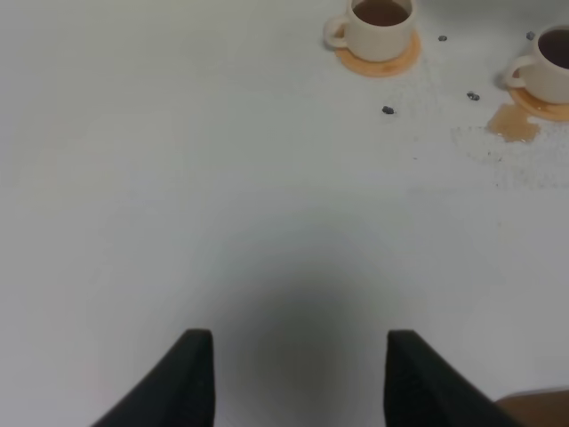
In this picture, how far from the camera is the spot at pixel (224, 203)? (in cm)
Around 39.4 centimetres
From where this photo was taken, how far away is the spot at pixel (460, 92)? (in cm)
Around 44.7 centimetres
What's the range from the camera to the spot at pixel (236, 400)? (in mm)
Around 324 millimetres
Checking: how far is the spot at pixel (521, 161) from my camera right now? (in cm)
Around 41.1 centimetres
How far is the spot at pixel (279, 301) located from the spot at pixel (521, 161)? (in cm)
Around 21.4 centimetres
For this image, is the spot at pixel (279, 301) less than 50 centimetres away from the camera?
Yes
